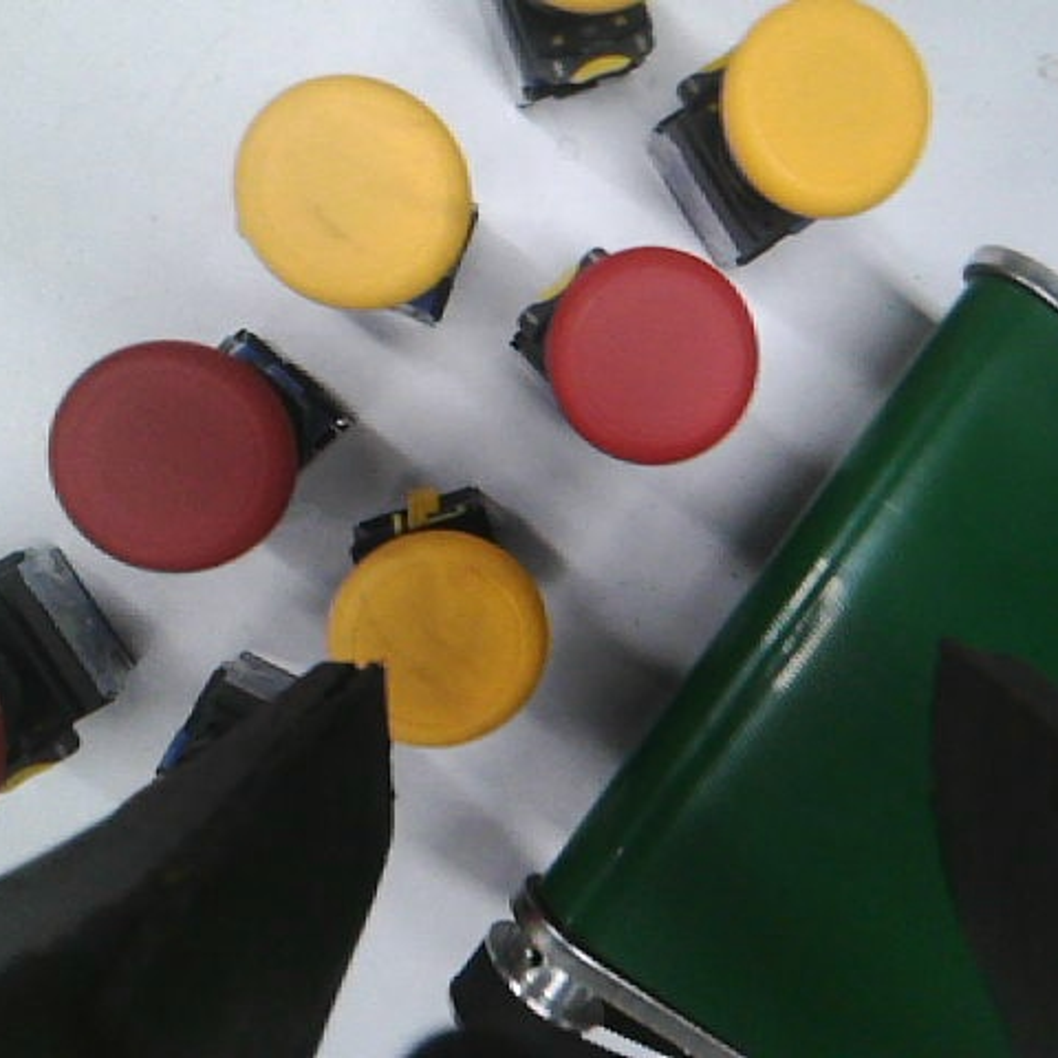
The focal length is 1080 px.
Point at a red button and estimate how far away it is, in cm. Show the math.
Pixel: (651, 340)
Edges: (652, 247), (652, 461)
Size in pixels = 461 - 247 = 214 px
Physical size ≈ 3.8 cm
Distance = focal length × physical size / size in pixels = 1080 × 3.8 / 214 = 19.2 cm
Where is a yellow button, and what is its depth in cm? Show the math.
Pixel: (353, 188)
Edges: (236, 191), (470, 191)
Size in pixels = 470 - 236 = 234 px
Physical size ≈ 3.8 cm
Distance = focal length × physical size / size in pixels = 1080 × 3.8 / 234 = 17.5 cm
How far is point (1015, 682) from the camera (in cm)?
10.7
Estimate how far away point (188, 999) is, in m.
0.07
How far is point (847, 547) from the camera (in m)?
0.21
